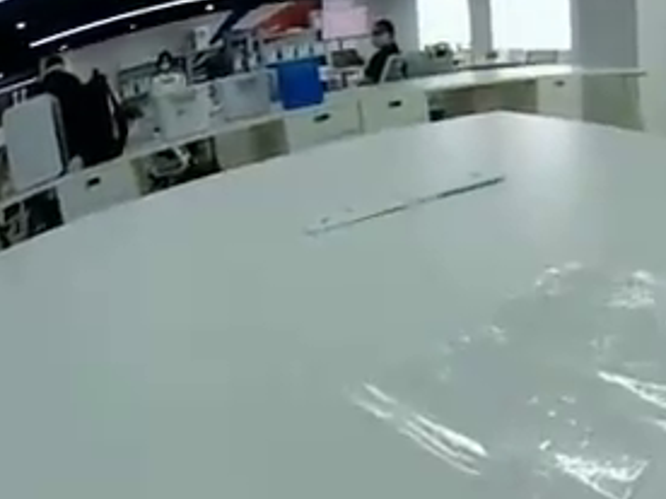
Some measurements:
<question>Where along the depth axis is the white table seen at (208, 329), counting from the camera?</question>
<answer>Its depth is about 45.8cm.</answer>
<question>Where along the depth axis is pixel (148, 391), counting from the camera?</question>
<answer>Its depth is about 38.0cm.</answer>
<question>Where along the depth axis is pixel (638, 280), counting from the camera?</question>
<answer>Its depth is about 36.8cm.</answer>
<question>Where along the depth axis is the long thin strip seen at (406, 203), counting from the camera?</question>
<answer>Its depth is about 67.7cm.</answer>
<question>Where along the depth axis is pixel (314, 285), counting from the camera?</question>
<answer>Its depth is about 49.5cm.</answer>
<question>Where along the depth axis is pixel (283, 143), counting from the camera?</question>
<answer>Its depth is about 294.8cm.</answer>
